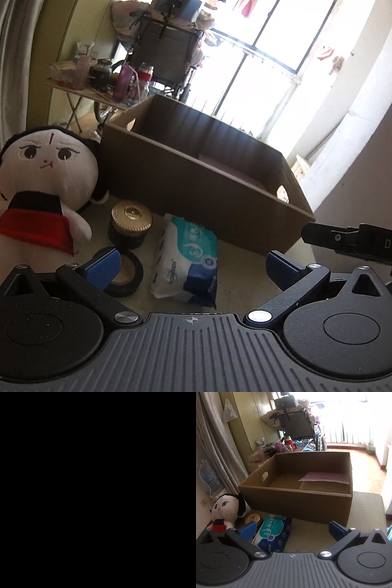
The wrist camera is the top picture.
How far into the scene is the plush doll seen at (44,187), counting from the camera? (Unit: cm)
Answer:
That's 20.9 centimetres.
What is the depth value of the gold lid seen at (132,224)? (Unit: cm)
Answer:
The gold lid seen at (132,224) sits about 27.9 centimetres away.
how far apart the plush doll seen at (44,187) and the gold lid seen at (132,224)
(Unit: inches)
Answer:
4.7 inches
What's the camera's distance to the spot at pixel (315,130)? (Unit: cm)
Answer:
151.4 centimetres.
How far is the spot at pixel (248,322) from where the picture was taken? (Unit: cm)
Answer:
The camera is 6.0 centimetres from the spot at pixel (248,322).
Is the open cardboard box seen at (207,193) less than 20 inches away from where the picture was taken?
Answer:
Yes
